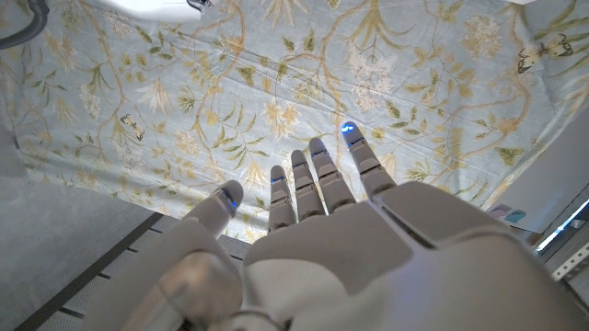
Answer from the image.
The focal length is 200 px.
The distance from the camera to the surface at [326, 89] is 52.5cm.
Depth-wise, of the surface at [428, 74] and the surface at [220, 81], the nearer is the surface at [428, 74].
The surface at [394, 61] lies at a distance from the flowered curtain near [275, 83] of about 29.0cm.
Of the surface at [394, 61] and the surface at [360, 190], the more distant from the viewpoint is the surface at [360, 190].
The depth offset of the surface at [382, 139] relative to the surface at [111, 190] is -23.9cm.
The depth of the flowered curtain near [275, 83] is 54.0cm.
